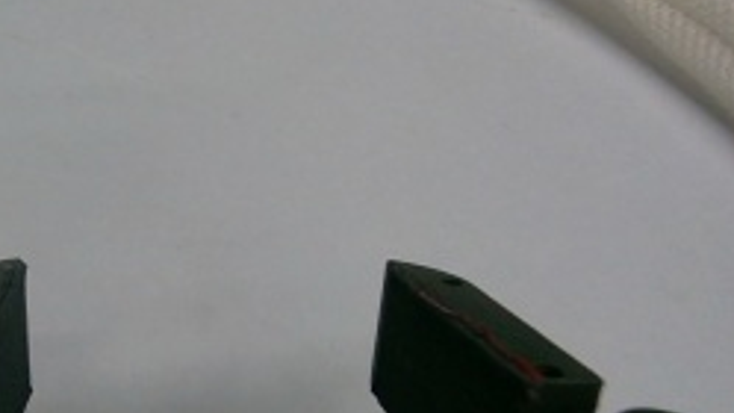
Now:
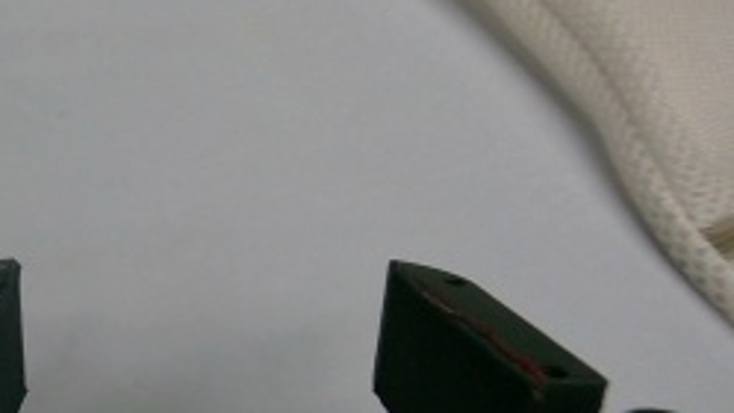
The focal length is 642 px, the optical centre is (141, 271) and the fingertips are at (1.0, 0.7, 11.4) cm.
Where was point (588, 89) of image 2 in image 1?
out of view
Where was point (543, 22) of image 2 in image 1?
[701, 41]
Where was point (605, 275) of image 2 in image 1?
out of view
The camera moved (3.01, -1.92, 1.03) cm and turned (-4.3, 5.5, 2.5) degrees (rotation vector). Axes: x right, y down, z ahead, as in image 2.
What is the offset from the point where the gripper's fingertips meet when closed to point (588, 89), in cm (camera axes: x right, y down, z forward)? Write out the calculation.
Same point in image 1: out of view, so can't triangulate
Estimated depth ≈ 22.0 cm
Right of the camera ≈ 15.5 cm
Down from the camera ≈ -6.3 cm
Offset = (right, down, depth) - fingertips = (15.5, -6.3, 22.0) - (1.0, 0.7, 11.4) = (14.5, -7.0, 10.6) cm
Between the fingers? no
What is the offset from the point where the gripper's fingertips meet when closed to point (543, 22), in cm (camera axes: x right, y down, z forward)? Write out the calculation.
Same point in image 1: (701, 41)
Lens distortion: small
Without the rotation = (701, 41) rotated by (4.3, -5.5, -2.5) degrees = (604, -18)
Disparity in x = 604 - 543 = 61 px
Pixels from centre = 604 - 141 = 463 px
Depth = (focal length · move right - pixels from centre · move ahead) / disparity = (642 · 3.01 - 463 · 1.03) / 61 = (1932.42 - 476.89) / 61 = 1455.53 / 61 = 23.9 cm
Right of the camera ≈ 15.2 cm
Down from the camera ≈ -9.4 cm
Offset = (right, down, depth) - fingertips = (15.2, -9.4, 23.9) - (1.0, 0.7, 11.4) = (14.2, -10.1, 12.5) cm
Between the fingers? no
